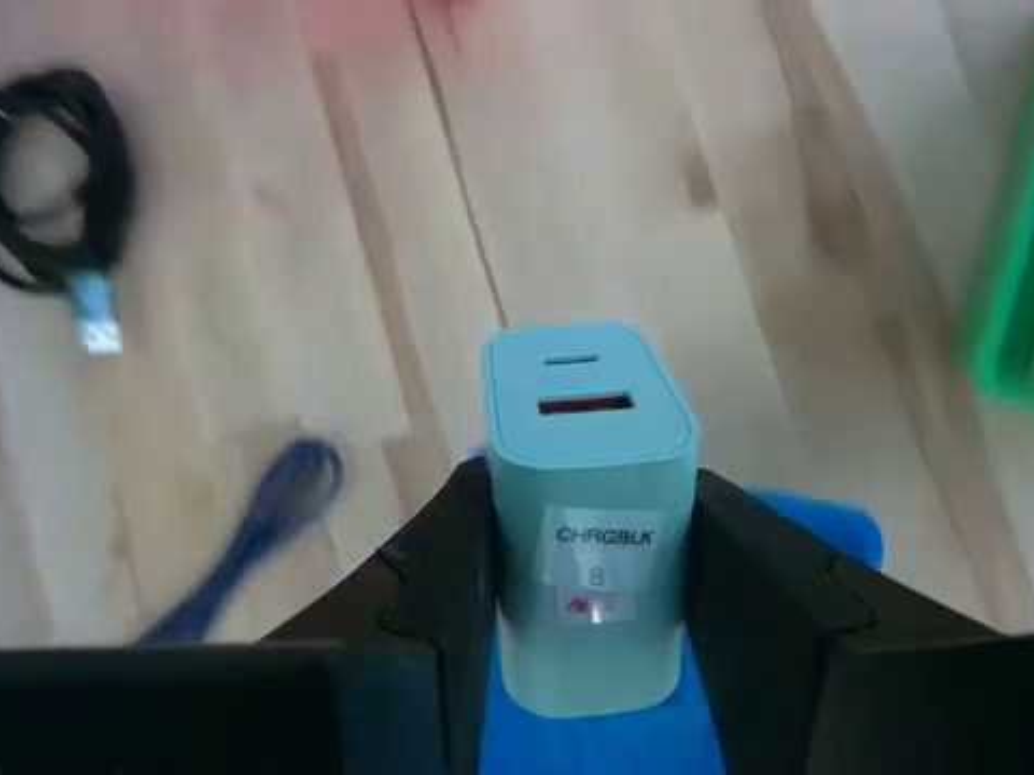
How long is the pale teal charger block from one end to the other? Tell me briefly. It's about 2.2 inches long.
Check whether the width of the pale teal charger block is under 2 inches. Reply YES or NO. YES
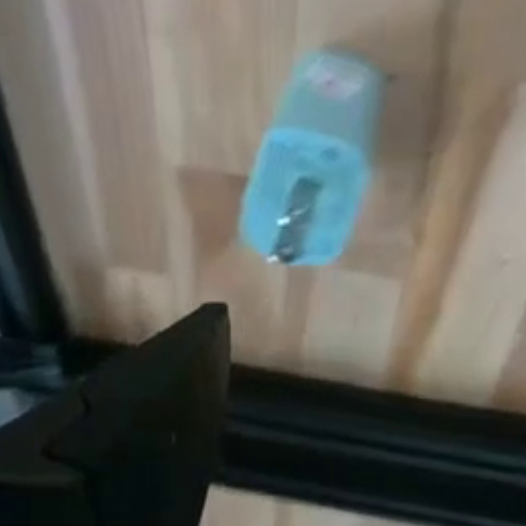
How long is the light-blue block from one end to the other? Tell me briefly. It's about 2.4 inches long.
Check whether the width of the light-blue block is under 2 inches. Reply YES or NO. YES
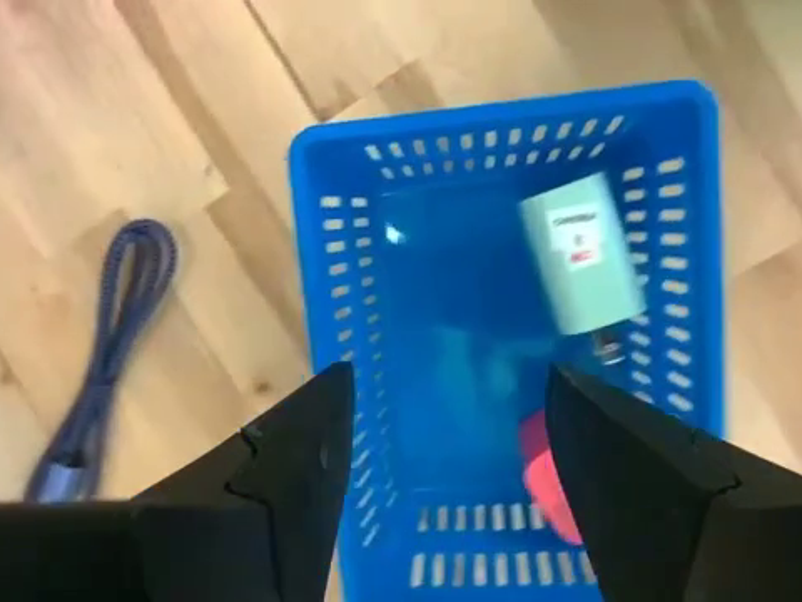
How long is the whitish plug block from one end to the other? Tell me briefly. It's about 1.7 inches long.
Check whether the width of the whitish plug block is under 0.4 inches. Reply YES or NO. NO
